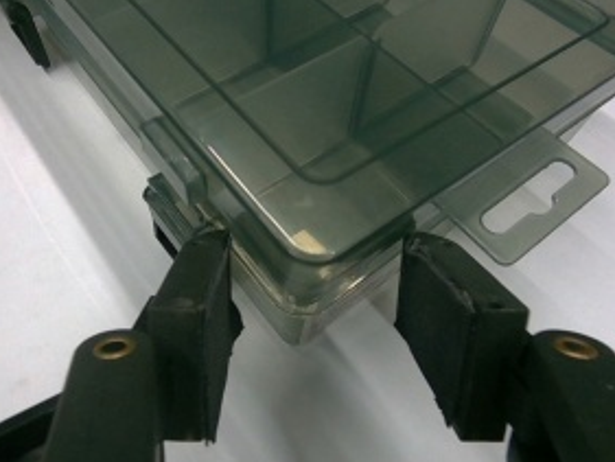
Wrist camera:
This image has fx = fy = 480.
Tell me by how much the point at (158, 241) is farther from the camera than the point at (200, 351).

0.077 m.

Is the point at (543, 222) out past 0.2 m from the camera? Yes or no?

No.

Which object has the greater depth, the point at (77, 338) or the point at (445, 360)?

The point at (77, 338).

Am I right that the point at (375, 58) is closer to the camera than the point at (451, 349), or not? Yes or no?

No.

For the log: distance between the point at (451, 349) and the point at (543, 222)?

0.055 m.

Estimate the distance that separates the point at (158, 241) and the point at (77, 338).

0.036 m.

